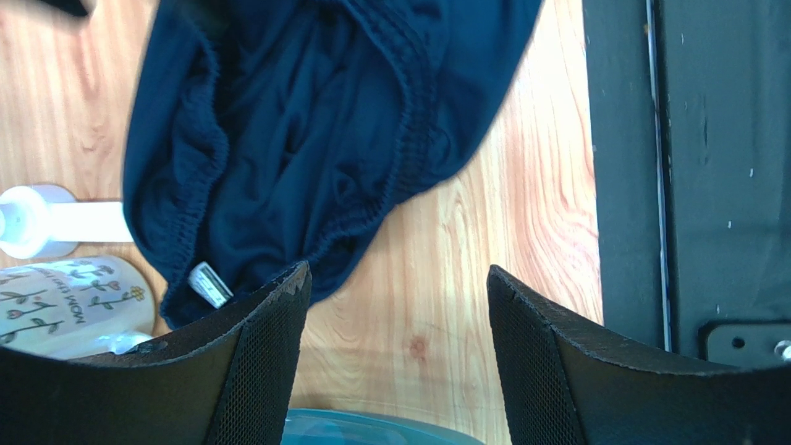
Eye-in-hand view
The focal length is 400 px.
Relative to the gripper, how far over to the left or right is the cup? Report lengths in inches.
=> left by 8.2 inches
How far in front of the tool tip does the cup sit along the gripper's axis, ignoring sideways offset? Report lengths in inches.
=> 1.5 inches
